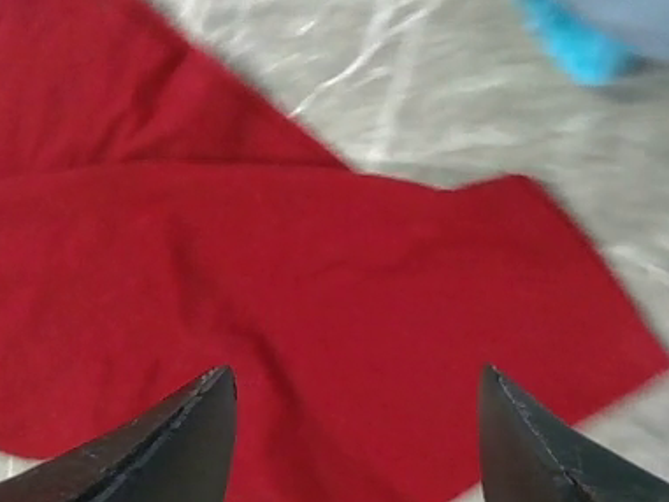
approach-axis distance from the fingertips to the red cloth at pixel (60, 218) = 0.201 metres
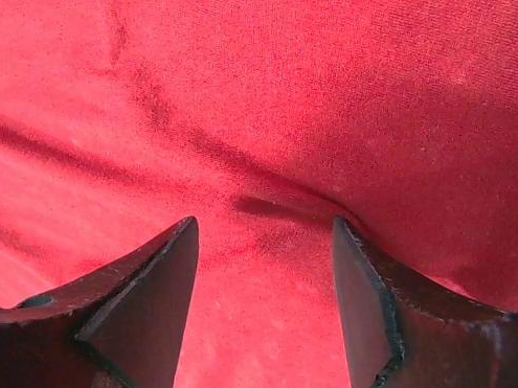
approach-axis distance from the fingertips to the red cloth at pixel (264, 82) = 0.029 metres
